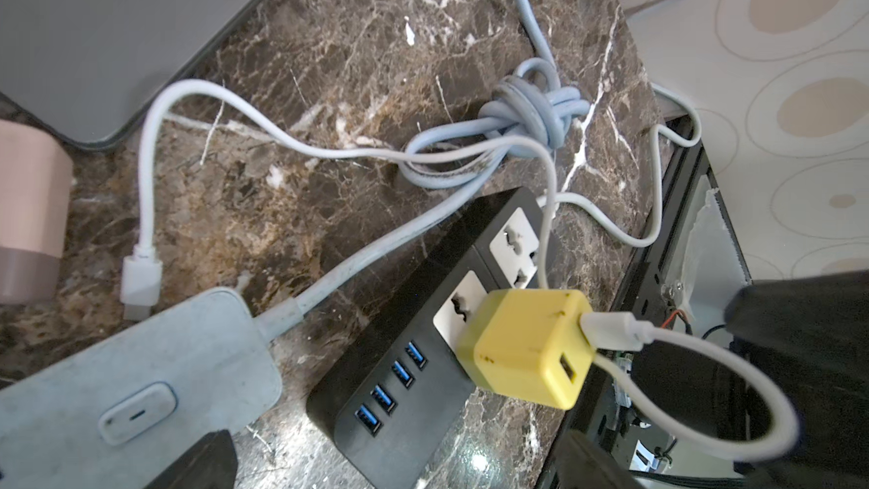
Guess how far the pale blue-grey power strip near (77, 413) is from the lens. Measure in inches. 3.5 in.
By how much, and which way, is the pale blue-grey power strip near (77, 413) off to the side of the gripper, in inches? Left by 3.3 in.
tell me up or down in the wrist image to point at the pale blue-grey power strip near (77, 413) Up.
